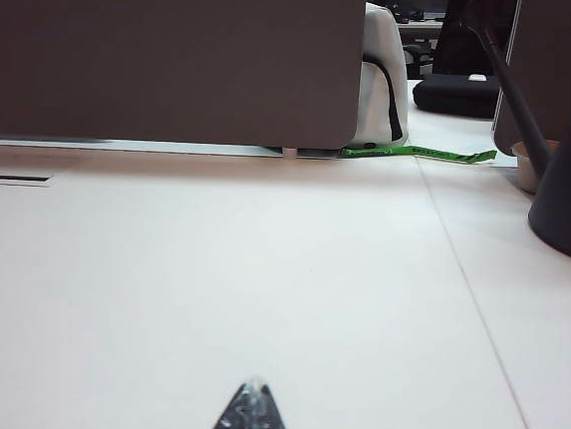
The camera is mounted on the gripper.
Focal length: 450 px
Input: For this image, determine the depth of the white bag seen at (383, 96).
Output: 72.4 cm
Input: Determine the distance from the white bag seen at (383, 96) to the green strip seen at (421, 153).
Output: 11.0 cm
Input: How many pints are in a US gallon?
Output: There are 8 pints in a US gallon.
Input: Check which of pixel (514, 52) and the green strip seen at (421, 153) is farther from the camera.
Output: the green strip seen at (421, 153)
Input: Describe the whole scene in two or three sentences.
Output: A bare white table surface with a thin seam fills most of the view, and the dark tip of a gripper pokes in at the bottom. A wide dark panel stands along the back, with a white bag-like object and a green strip with dark markings near its right end. On the right there is a dark base with a slanted rod and another dark panel, and part of an office-like room with a black chair is visible behind.
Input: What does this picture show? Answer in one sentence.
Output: It shows a mostly empty white tabletop with dark panels, a white object with a black strap, a green strip and a dark stand along its far and right sides.
